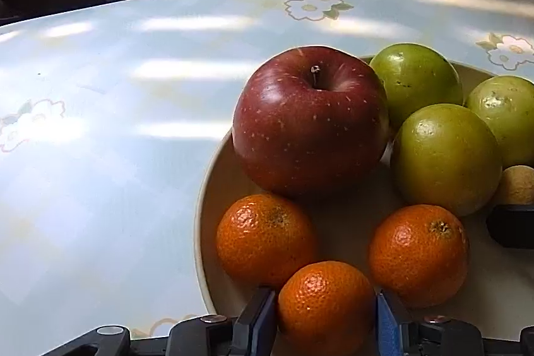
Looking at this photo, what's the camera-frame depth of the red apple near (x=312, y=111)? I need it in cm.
Around 16.5 cm.
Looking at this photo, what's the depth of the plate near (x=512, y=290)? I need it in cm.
Around 18.9 cm.
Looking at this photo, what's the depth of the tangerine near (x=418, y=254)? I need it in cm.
Around 16.1 cm.
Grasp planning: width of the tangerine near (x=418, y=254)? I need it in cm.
Around 3.7 cm.
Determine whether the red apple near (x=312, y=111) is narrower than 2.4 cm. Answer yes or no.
No.
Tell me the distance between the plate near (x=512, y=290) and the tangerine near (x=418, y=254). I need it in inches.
Around 2.4 in.
